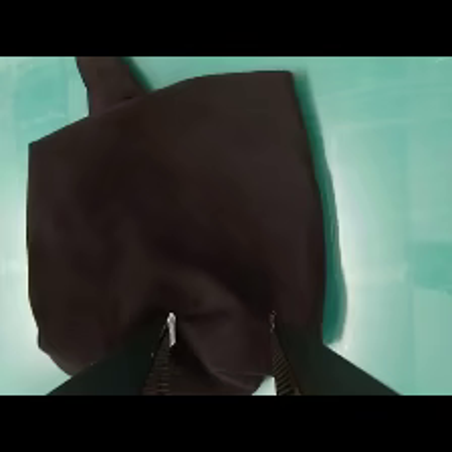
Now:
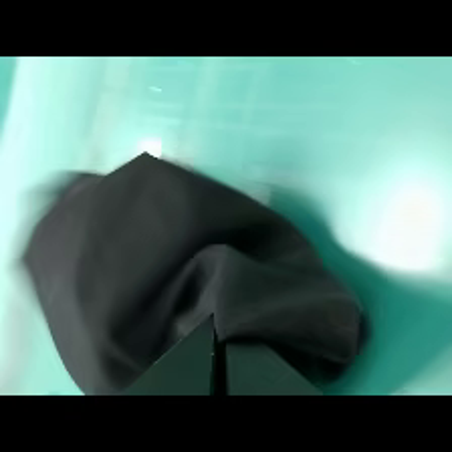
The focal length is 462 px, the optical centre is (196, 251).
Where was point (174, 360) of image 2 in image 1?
on the gripper
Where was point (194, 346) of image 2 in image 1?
on the gripper
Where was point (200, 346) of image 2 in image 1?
on the gripper
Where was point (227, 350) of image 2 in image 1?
on the gripper
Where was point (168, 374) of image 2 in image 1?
on the gripper
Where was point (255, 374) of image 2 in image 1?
on the gripper
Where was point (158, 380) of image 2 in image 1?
on the gripper
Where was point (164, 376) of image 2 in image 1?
on the gripper
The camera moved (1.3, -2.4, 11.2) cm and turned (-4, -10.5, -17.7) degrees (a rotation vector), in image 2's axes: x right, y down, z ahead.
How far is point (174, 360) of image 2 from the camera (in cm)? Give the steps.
Same point in image 1: it moves with the camera, so can't triangulate
Depth ≈ 12.5 cm
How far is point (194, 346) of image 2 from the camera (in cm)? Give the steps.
Same point in image 1: it moves with the camera, so can't triangulate
Depth ≈ 13.6 cm
